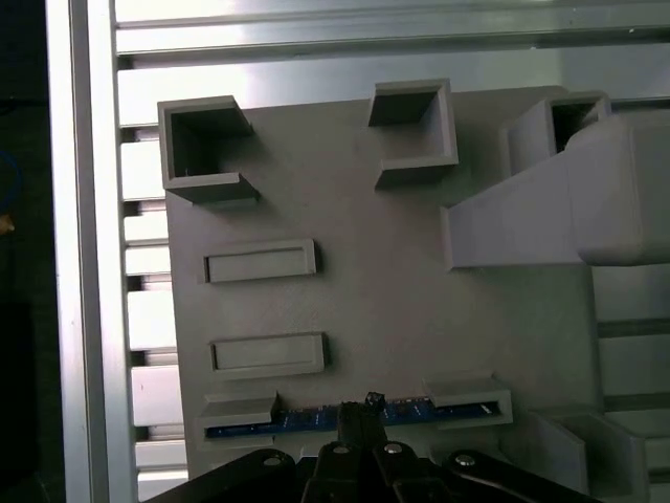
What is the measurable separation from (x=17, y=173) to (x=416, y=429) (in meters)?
1.222

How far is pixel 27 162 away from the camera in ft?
3.409

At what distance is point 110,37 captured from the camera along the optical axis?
0.729 feet

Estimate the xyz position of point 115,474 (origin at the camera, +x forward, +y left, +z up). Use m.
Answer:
(0.216, 0.115, -0.114)

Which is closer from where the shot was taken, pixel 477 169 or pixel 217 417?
pixel 217 417

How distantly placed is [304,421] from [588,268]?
16.5cm

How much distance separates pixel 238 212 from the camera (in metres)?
0.214

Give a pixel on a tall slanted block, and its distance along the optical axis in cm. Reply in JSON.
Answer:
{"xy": [544, 211], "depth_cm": 10.3}

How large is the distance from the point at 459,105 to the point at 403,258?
0.280ft

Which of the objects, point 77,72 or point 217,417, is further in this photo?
point 77,72

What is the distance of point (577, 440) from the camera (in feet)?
0.581

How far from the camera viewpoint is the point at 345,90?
22.0cm

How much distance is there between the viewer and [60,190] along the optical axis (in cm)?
22.0

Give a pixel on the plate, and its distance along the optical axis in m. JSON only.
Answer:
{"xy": [419, 305], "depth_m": 0.213}

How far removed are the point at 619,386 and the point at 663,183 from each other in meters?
0.191

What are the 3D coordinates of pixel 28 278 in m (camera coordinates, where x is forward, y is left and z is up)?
(1.037, 0.771, -0.053)

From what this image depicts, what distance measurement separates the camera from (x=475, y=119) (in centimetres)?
21.6

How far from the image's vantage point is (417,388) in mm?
212
